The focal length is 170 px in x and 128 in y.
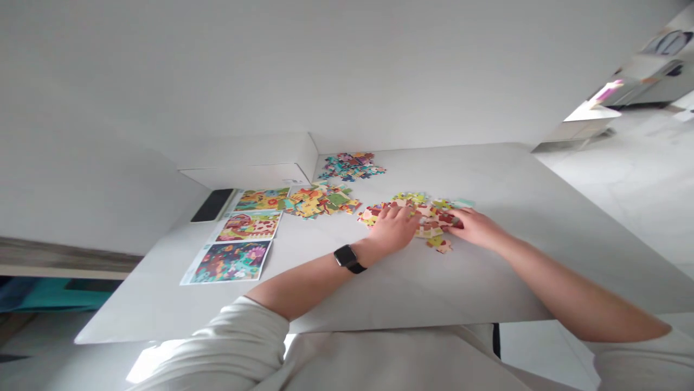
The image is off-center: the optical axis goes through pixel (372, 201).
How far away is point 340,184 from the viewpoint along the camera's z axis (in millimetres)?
587

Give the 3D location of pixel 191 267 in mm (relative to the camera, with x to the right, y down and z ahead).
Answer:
(-454, 221, 427)

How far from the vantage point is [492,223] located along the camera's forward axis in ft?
1.185

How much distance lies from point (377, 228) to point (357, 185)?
271mm

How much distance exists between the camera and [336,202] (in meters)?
0.524

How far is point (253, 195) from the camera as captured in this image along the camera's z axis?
1.895ft

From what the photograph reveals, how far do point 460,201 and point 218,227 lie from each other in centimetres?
73.1

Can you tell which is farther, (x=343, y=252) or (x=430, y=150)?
(x=430, y=150)

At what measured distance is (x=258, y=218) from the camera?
0.512 meters

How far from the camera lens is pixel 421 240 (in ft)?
1.431

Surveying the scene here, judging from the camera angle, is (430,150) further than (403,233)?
Yes

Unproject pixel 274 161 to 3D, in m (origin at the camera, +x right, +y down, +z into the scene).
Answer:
(-0.335, -0.176, 0.579)

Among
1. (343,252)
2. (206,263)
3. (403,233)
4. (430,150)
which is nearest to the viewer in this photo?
(343,252)

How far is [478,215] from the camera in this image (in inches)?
14.91

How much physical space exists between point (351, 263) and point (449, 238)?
0.270 metres

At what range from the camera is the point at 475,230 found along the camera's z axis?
1.188ft

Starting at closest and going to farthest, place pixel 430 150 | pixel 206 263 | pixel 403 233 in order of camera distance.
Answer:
pixel 403 233 < pixel 206 263 < pixel 430 150

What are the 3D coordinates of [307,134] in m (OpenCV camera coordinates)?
(-0.233, -0.308, 0.602)

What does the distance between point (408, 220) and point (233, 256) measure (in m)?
0.460

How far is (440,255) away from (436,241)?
0.148 feet

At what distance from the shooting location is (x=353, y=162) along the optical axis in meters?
0.663

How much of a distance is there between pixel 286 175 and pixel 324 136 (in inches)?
11.95
